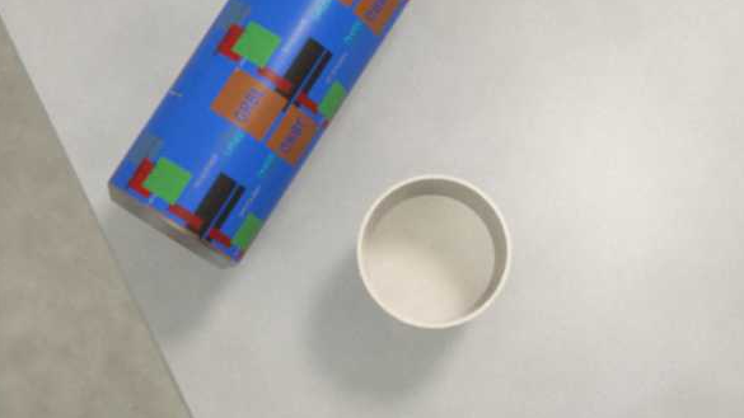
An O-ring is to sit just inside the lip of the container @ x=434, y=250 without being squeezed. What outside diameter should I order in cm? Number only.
5.0
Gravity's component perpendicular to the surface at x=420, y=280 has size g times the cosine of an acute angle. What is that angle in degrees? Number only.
0
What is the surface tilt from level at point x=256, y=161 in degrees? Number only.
38
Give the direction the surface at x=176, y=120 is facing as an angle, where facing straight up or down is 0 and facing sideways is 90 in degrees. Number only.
31
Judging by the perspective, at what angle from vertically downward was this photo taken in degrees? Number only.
7
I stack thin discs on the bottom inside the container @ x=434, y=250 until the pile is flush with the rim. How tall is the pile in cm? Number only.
2.9
